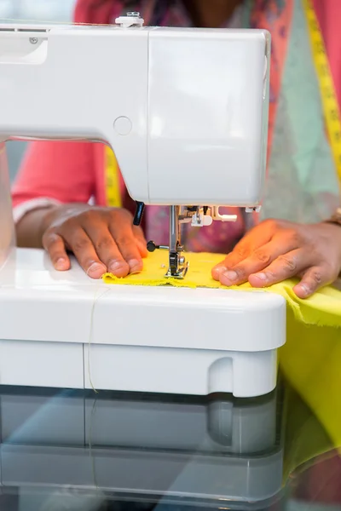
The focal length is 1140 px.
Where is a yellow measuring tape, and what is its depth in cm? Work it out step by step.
Location: (112, 180)
Opposite edges: (106, 146), (114, 207)
Apparent size = sqrt((114 - 106)^2 + (207 - 146)^2) = 62 px
True size ≈ 6.5 cm
Distance from the camera = focal length * true size / apparent size = 1140 * 6.5 / 62 = 119.5 cm
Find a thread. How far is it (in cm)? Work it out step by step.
Location: (90, 335)
Opposite edges: (95, 393), (97, 289)
Apparent size = sqrt((97 - 95)^2 + (393 - 289)^2) = 104 px
True size ≈ 7.4 cm
Distance from the camera = focal length * true size / apparent size = 1140 * 7.4 / 104 = 81.1 cm
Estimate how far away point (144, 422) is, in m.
0.794
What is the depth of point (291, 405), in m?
0.819
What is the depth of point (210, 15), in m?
1.154
